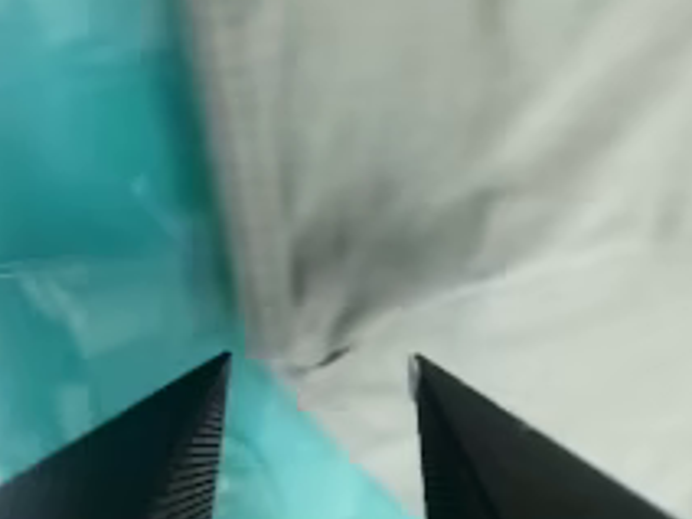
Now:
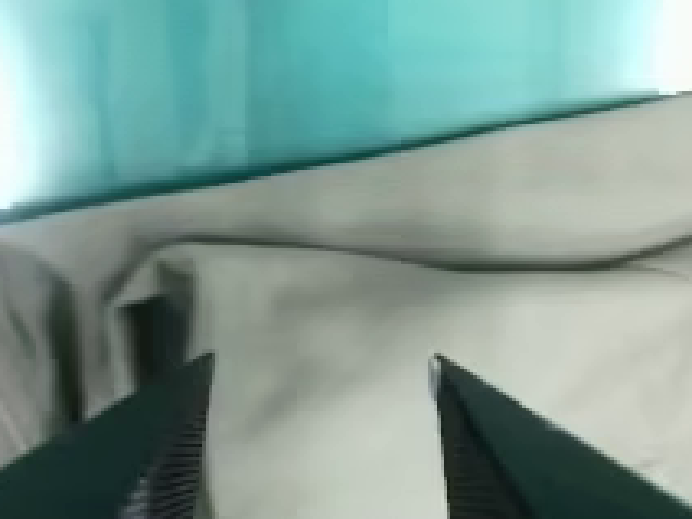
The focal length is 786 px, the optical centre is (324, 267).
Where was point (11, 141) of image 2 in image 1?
out of view
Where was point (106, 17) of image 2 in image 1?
out of view
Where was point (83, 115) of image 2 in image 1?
out of view
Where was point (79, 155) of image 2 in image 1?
out of view
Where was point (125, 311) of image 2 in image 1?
out of view
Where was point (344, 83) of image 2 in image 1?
out of view
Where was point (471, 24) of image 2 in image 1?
out of view
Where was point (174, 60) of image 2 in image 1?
out of view
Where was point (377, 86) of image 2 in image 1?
out of view
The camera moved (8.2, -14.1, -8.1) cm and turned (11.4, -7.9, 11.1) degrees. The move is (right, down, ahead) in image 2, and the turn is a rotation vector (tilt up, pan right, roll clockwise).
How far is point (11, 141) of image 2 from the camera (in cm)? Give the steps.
In image 1: out of view, so can't triangulate
Estimated depth ≈ 24.9 cm
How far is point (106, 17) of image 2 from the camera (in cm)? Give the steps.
In image 1: out of view, so can't triangulate
Estimated depth ≈ 25.0 cm
